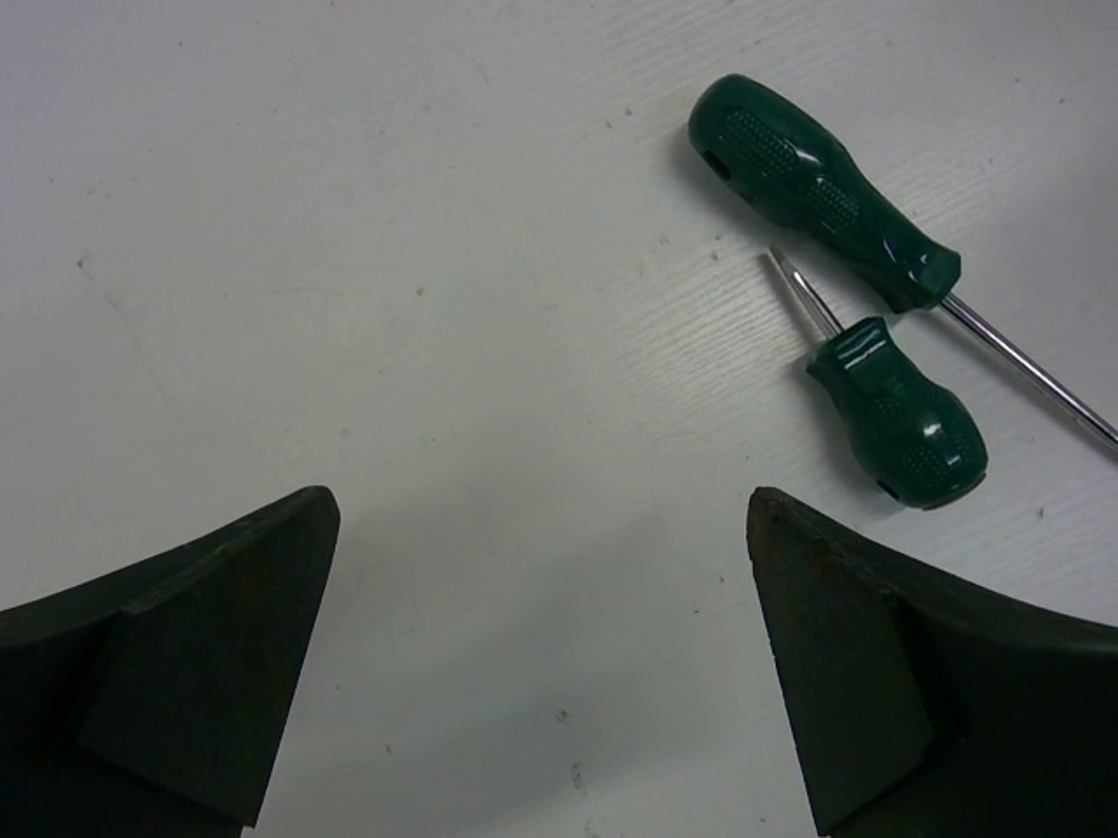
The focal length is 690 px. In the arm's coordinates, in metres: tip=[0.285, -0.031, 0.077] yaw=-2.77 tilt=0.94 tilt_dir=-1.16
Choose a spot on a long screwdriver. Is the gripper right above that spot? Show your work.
Long screwdriver: pixel (778, 157)
Where the gripper would land: (559, 490)
Offset right in the picture ≈ 0.066 m
Offset up in the picture ≈ 0.099 m
Picture right, in the arm's axes = (cos(yaw), sin(yaw)) = (cos(-2.77), sin(-2.77)) = (-0.932, -0.363)
Picture up, in the arm's axes = (-sin(yaw), cos(yaw)) = (0.363, -0.932)
Move = offset right × picture right + offset up × picture up = 0.066 × (-0.932, -0.363) + 0.099 × (0.363, -0.932) = (-0.026, -0.116) m
Goal = tip + move = (0.285, -0.031) + (-0.026, -0.116) = (0.259, -0.147) m
Length of the move = √((-0.026)² + (-0.116)²) = 0.119 m
Lined up (within 0.02 m)? 0.119 ≥ 0.02, so no
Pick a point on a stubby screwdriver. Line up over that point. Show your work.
Stubby screwdriver: pixel (917, 444)
Where the gripper would land: (559, 490)
Offset right in the picture ≈ 0.105 m
Offset up in the picture ≈ 0.014 m
Picture right, in the arm's axes = (cos(yaw), sin(yaw)) = (cos(-2.77), sin(-2.77)) = (-0.932, -0.363)
Picture up, in the arm's axes = (-sin(yaw), cos(yaw)) = (0.363, -0.932)
Move = offset right × picture right + offset up × picture up = 0.105 × (-0.932, -0.363) + 0.014 × (0.363, -0.932) = (-0.093, -0.051) m
Goal = tip + move = (0.285, -0.031) + (-0.093, -0.051) = (0.192, -0.082) m
Length of the move = √((-0.093)² + (-0.051)²) = 0.106 m
Lined up to begin with (within 0.02 m)? 0.106 ≥ 0.02, so no
